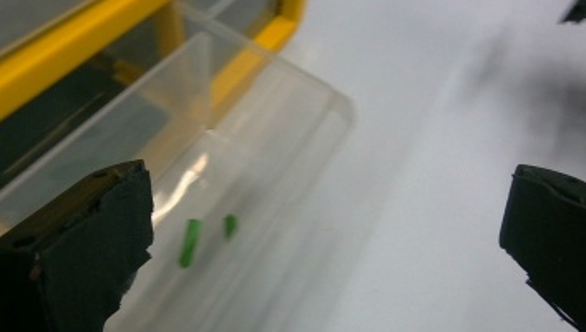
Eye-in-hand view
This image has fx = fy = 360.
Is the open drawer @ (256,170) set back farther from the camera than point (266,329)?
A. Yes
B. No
A
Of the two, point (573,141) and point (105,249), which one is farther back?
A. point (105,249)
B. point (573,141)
B
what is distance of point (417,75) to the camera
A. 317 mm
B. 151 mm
A
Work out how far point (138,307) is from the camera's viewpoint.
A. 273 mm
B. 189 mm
B
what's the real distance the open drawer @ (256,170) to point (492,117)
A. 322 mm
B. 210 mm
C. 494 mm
B
